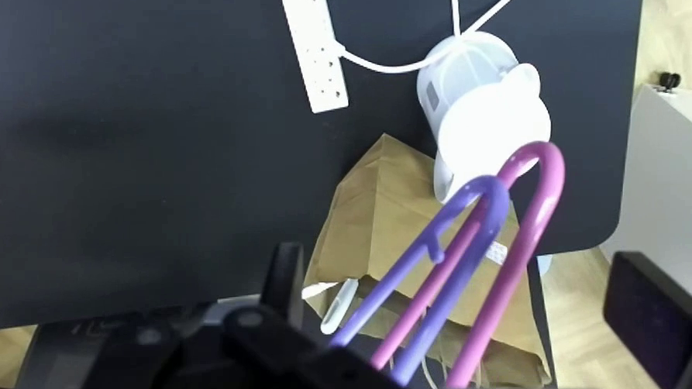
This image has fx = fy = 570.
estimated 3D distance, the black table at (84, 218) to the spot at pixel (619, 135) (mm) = 818
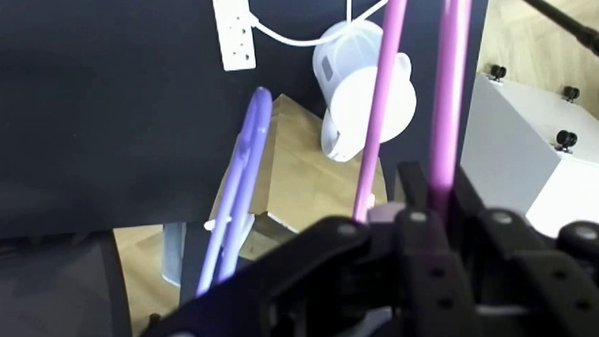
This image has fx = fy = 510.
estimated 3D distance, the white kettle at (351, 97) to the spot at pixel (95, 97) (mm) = 435
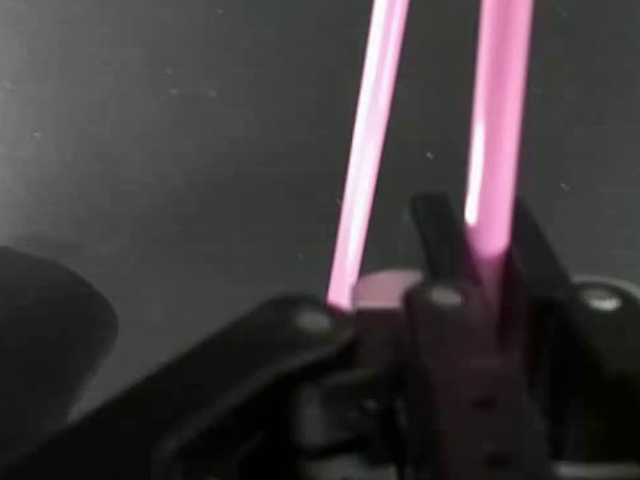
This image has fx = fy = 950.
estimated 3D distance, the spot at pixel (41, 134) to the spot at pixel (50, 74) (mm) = 31
